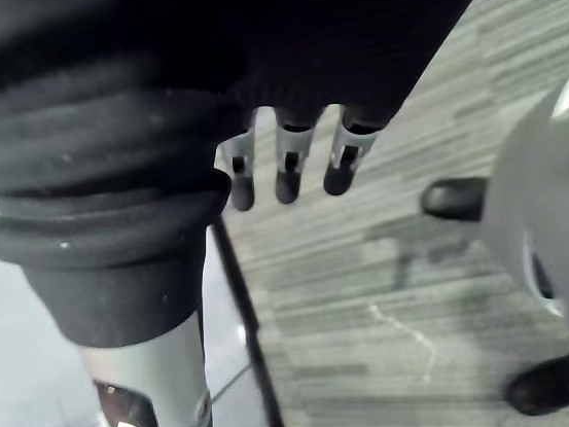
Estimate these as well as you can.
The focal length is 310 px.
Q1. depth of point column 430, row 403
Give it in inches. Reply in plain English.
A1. The z-distance from the camera to point column 430, row 403 is 23.2 inches.

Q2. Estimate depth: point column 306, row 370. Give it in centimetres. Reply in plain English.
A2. From where the picture was taken, point column 306, row 370 is about 69.4 centimetres away.

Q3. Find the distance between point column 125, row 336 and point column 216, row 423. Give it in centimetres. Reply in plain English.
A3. The straight-line distance between point column 125, row 336 and point column 216, row 423 is 66.1 centimetres.

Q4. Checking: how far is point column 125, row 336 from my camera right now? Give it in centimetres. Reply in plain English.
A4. The camera sees point column 125, row 336 at a depth of 6.1 centimetres.

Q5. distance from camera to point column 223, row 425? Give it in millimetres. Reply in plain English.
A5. Seen from the camera, point column 223, row 425 lies at a depth of 601 millimetres.

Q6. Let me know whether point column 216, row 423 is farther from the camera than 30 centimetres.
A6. yes

